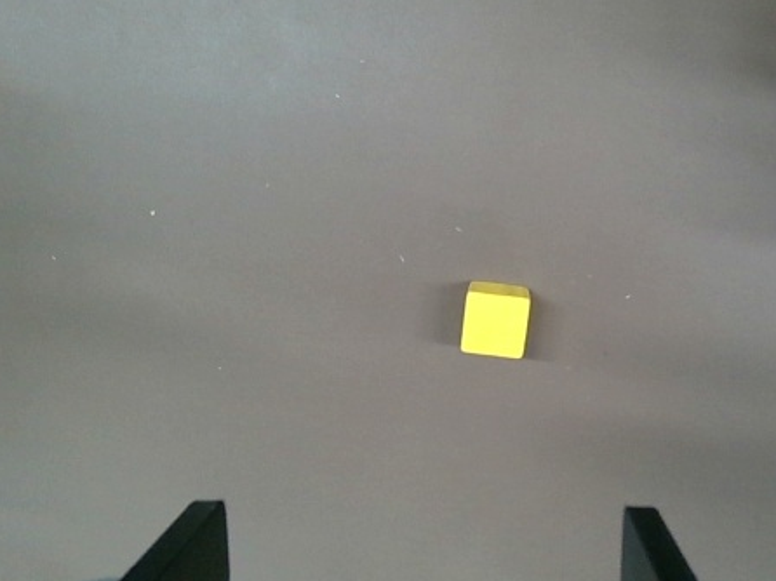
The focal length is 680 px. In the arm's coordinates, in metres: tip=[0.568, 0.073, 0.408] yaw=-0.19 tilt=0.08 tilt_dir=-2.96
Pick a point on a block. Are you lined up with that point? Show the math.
Block: at (495, 320)
Where the gripper would land: (493, 277)
Gap right in the image ≈ 0.002 m
Gap up in the image ≈ -0.027 m
Image right, in the arm's axes = (cos(yaw), sin(yaw)) = (cos(-0.19), sin(-0.19)) = (0.982, -0.189)
Image up, in the arm's axes = (-sin(yaw), cos(yaw)) = (0.189, 0.982)
Move = gap right × image right + gap up × image up = 0.002 × (0.982, -0.189) + (-0.027) × (0.189, 0.982) = (-0.003, -0.027) m
Target = tip + move = (0.568, 0.073) + (-0.003, -0.027) = (0.565, 0.046) m
Length of the move = √((-0.003)² + (-0.027)²) = 0.027 m
Lined up (within 0.02 m)? 0.027 ≥ 0.02, so no
